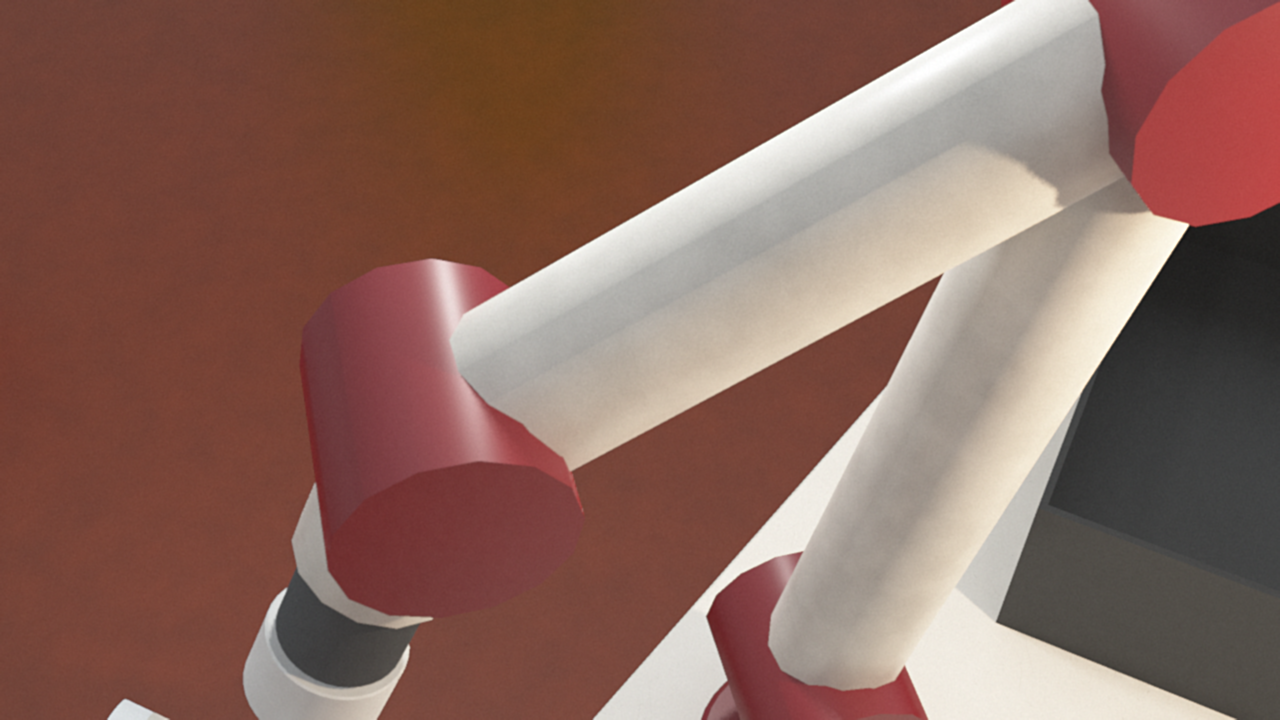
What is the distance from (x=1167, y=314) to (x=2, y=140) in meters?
1.845

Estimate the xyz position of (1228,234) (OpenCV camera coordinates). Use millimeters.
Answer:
(447, -95, 1083)

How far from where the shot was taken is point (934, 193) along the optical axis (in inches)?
17.57

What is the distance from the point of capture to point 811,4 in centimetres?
249.4

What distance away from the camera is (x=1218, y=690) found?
2.705 feet

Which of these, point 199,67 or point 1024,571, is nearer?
point 1024,571

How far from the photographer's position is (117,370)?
191.2 centimetres

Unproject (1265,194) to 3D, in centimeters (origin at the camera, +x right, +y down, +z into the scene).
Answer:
(20.0, -5.3, 45.5)

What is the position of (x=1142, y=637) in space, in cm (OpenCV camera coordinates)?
(29.0, 16.0, 82.3)

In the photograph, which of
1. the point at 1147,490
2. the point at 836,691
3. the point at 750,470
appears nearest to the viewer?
the point at 836,691

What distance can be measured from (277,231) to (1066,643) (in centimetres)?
151.1

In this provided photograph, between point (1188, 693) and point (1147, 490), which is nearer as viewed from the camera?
point (1188, 693)

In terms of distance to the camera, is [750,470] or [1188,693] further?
[750,470]

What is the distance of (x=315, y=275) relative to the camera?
2.036 m

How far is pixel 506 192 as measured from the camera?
7.080 feet

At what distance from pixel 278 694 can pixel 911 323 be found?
1.513 meters

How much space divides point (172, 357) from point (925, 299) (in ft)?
3.422

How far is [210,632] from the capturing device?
5.398 feet

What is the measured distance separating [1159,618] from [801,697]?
0.252 m

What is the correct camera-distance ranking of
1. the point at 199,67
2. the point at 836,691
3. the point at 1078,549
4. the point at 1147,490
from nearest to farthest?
1. the point at 836,691
2. the point at 1078,549
3. the point at 1147,490
4. the point at 199,67

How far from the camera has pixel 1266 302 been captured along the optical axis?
106.0 cm

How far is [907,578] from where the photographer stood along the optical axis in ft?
2.007

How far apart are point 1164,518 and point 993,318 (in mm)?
477
